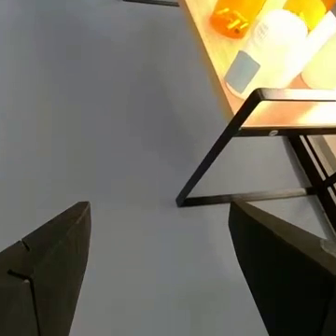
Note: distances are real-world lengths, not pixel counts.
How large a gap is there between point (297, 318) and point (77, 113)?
344 millimetres

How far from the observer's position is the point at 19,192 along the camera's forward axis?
0.983 feet

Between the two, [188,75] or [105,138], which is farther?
[188,75]

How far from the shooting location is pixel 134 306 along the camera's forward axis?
28.1 centimetres

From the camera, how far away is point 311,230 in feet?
1.259

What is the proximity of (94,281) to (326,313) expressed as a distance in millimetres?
247

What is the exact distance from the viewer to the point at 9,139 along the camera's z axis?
12.82 inches

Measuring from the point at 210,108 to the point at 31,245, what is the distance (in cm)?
39.9

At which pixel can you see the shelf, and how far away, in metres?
(318,111), 0.269 metres

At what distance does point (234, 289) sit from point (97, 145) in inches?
8.59

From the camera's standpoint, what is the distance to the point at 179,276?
1.011 feet

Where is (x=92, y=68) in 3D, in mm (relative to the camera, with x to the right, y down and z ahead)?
(-106, -140, 419)

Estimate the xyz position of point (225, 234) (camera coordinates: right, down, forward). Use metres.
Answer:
(0.063, 0.074, 0.347)

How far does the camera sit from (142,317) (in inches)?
10.97

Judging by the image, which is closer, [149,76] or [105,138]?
[105,138]

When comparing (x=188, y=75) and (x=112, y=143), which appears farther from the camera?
(x=188, y=75)

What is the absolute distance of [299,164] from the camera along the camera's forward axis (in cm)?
43.5

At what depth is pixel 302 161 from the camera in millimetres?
435
